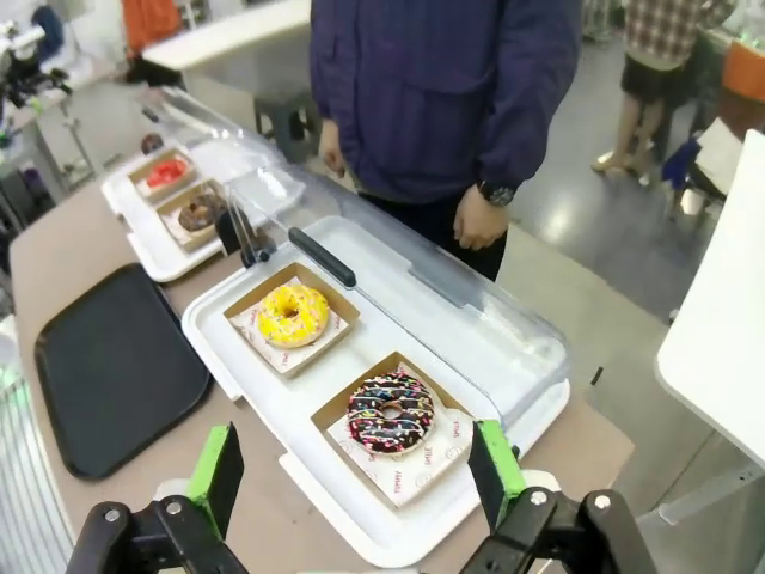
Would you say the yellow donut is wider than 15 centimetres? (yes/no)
No.
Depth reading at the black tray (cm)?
54.0
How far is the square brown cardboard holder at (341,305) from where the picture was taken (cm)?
56.4
